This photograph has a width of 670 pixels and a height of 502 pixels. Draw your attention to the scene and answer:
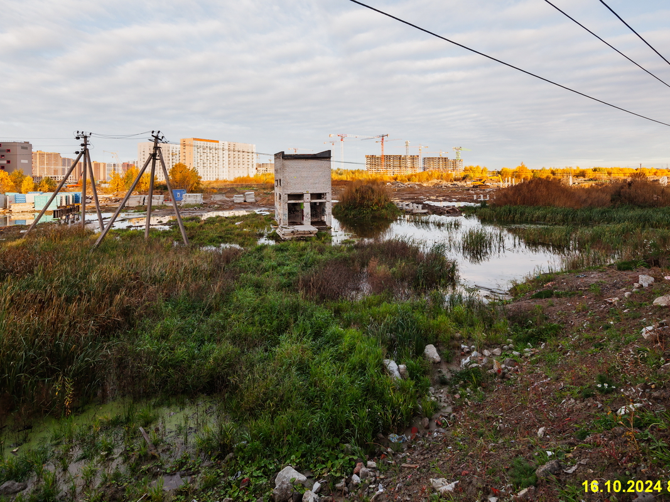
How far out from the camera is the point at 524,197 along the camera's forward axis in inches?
1230

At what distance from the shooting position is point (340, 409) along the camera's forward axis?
4.64 metres

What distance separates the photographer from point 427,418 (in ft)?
15.8

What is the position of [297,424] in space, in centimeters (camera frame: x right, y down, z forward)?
(-42, 195, 435)

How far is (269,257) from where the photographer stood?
13.8 m

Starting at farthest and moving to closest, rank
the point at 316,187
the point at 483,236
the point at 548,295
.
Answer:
the point at 316,187
the point at 483,236
the point at 548,295

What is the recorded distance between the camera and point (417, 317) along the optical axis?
7.58 metres

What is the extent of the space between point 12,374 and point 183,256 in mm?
6847

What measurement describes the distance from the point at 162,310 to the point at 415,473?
18.7ft

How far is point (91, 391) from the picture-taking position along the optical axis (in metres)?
5.13

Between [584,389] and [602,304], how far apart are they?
3.74 metres

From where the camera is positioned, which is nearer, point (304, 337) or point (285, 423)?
point (285, 423)

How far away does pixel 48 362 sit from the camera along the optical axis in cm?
526

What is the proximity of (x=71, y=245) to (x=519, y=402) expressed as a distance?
44.3 ft

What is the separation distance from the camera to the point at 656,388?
3837 millimetres

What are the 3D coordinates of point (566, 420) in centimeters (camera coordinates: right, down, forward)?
(229, 168, 389)

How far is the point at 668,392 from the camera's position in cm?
365

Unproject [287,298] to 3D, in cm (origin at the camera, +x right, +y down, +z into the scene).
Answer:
(-103, 103, 848)

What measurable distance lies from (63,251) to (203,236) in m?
7.46

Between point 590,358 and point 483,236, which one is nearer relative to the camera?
point 590,358

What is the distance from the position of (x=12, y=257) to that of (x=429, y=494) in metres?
10.1

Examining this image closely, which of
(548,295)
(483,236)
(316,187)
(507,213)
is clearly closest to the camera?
(548,295)

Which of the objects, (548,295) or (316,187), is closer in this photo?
(548,295)
